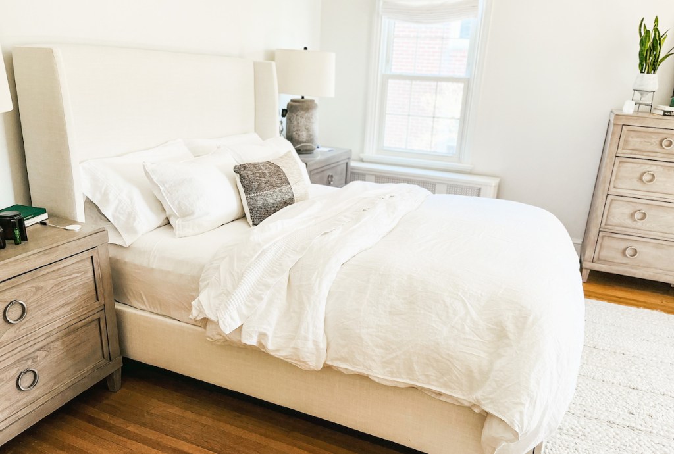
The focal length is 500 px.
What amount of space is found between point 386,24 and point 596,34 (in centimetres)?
160

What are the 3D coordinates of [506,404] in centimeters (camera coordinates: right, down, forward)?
(49, 52, 144)

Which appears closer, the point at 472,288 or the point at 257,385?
the point at 472,288

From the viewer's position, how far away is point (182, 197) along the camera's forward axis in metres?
2.17

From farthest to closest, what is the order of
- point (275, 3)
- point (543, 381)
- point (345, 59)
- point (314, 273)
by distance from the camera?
point (345, 59)
point (275, 3)
point (314, 273)
point (543, 381)

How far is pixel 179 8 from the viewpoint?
9.17 feet

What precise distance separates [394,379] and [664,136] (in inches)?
103

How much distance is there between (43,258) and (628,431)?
2326 mm

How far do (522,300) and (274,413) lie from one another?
3.61 ft

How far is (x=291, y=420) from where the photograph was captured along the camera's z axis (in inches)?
78.7

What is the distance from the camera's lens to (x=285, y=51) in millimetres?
3484

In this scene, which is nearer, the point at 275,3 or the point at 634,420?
the point at 634,420

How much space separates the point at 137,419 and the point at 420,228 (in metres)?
1.40

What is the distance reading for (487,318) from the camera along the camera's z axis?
157 centimetres

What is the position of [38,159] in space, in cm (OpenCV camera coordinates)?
(-121, -27, 200)

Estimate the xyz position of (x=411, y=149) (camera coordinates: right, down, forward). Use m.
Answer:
(0.65, -0.69, 4.37)

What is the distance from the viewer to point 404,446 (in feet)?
6.14

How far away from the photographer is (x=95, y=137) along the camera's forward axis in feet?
7.31

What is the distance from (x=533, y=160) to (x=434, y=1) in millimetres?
1475

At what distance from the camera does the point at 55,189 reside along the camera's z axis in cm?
201

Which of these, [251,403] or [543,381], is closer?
[543,381]

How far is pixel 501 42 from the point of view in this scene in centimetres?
380

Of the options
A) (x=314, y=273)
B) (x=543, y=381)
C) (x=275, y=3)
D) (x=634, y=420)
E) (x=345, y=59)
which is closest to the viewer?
(x=543, y=381)
